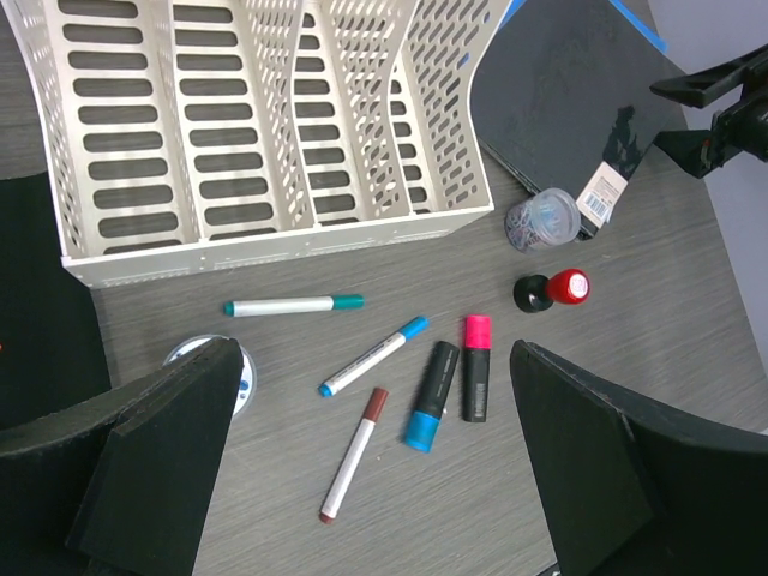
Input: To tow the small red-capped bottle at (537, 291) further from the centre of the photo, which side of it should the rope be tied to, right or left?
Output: right
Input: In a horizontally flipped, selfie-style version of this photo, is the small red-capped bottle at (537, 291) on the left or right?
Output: left
